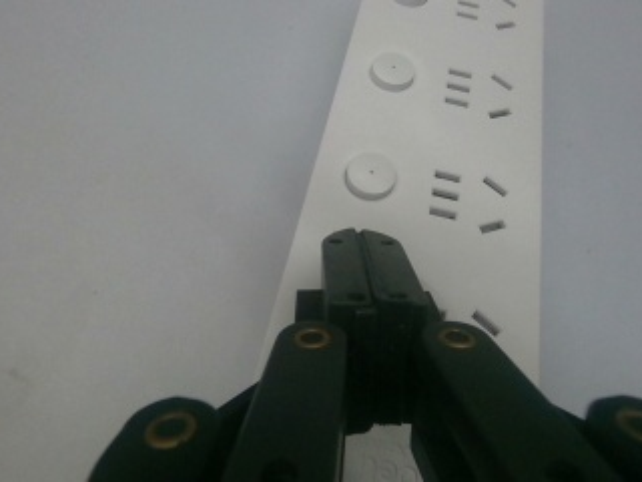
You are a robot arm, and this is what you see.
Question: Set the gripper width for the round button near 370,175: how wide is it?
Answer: Approx. 0.6in

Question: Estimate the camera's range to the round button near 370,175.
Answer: Approx. 4.9in

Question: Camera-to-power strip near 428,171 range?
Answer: Approx. 5.0in

